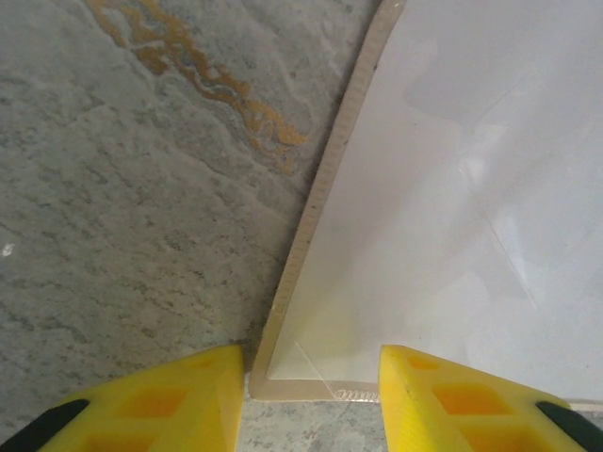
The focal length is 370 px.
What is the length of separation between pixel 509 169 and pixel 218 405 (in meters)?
0.09

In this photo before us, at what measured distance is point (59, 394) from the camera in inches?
3.17

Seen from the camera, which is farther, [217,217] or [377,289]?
[377,289]

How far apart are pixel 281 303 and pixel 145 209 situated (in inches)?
1.50

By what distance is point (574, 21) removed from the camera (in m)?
0.09

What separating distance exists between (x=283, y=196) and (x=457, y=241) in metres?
0.05

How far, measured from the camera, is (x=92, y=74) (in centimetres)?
6.3

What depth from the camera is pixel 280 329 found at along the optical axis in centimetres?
9.3

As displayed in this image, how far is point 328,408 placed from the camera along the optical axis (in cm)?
10.8

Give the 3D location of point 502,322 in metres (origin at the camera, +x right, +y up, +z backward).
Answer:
(0.064, -0.031, -0.120)

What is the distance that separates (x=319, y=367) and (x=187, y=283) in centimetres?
4.5

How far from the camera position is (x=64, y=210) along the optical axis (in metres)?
0.07

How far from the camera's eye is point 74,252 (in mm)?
72

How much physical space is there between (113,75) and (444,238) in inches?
3.35

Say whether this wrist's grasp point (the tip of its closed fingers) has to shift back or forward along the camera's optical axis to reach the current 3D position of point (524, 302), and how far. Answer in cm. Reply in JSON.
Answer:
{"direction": "forward", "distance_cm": 2.7}

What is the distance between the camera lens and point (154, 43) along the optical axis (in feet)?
0.21

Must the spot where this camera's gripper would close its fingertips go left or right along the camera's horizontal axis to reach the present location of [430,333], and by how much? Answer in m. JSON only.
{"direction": "right", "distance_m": 0.036}

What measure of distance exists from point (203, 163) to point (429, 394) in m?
0.06

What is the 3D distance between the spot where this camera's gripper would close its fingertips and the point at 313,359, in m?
0.007

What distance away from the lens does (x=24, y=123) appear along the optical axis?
62 millimetres

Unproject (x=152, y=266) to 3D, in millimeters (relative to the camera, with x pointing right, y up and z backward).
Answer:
(-32, -9, -78)

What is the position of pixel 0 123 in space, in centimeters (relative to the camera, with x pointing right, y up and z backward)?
(-5.1, 1.7, -6.1)

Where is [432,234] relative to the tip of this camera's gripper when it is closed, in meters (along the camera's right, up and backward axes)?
(0.032, 0.033, -0.005)
